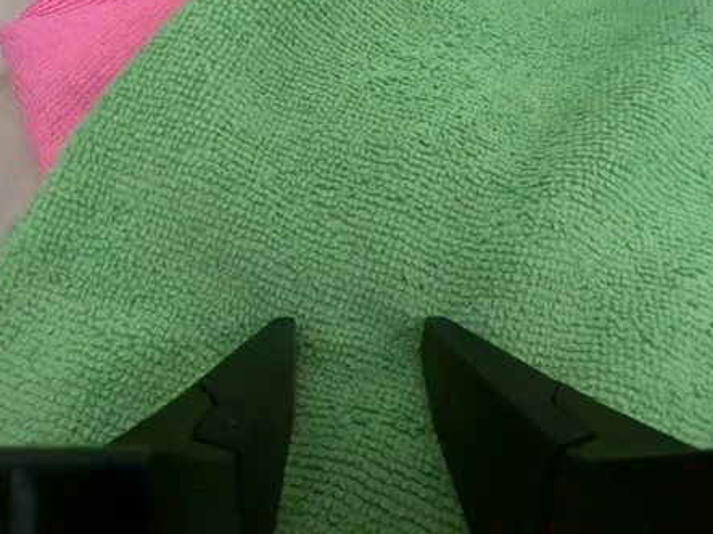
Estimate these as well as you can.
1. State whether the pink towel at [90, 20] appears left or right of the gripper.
Left.
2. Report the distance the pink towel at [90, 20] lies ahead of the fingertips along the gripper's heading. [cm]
It's 6.9 cm.
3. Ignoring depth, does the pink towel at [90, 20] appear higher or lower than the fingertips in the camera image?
The pink towel at [90, 20] is higher in the camera image.
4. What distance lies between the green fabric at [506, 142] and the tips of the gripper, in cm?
About 6.3 cm.
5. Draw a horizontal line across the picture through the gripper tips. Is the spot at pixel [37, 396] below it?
Yes.
